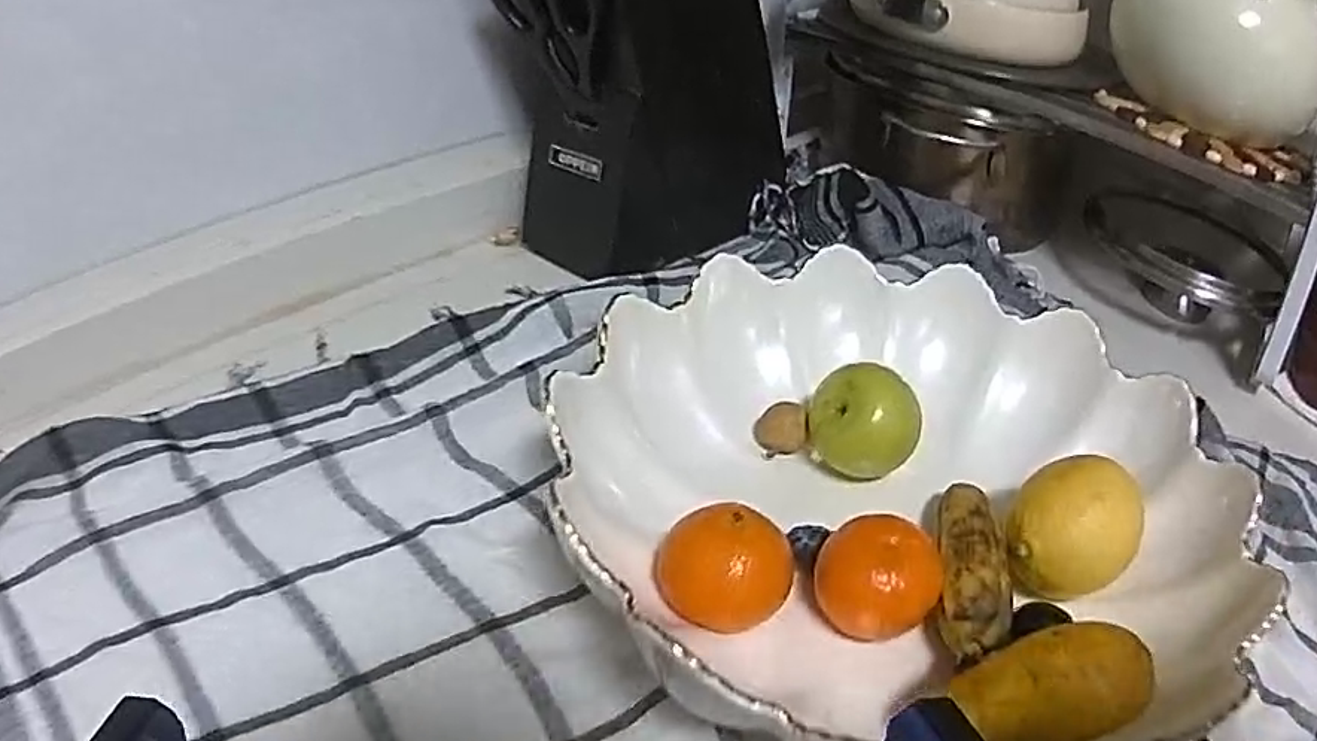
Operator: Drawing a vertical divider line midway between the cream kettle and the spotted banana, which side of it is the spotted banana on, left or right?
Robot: left
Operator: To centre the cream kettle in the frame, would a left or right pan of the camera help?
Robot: right
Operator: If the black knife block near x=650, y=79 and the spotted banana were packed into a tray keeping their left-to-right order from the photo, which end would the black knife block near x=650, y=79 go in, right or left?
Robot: left
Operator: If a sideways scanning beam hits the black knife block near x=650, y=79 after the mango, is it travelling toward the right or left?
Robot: left
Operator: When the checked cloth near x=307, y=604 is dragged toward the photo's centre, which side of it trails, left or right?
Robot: left
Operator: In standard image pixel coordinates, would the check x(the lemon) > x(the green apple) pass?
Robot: yes
